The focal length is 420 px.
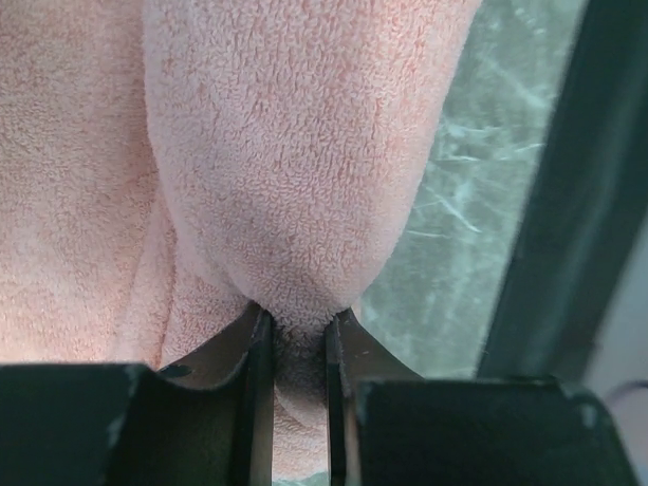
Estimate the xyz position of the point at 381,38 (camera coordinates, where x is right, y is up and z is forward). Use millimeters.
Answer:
(13, 46, 93)

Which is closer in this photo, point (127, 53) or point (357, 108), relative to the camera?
point (357, 108)

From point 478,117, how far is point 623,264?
19.0cm

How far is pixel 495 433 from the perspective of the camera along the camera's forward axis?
0.102ft

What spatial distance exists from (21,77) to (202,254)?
0.248 ft

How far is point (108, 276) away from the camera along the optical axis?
153mm

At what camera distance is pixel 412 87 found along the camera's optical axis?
0.329 feet

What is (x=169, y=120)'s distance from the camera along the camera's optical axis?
106 millimetres

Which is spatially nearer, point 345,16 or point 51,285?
point 345,16

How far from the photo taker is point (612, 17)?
20.7 centimetres

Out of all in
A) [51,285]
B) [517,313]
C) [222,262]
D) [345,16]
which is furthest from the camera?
[517,313]

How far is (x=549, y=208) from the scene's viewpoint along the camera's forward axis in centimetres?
24.6

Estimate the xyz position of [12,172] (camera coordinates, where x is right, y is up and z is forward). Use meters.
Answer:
(-0.100, 0.022, 0.131)

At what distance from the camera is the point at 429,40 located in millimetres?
98

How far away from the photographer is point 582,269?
0.282 m

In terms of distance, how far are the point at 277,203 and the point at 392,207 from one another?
3.0 centimetres

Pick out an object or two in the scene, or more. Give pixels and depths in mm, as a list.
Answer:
- towel (298, 335): 119 mm

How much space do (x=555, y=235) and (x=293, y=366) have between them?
20.9 cm
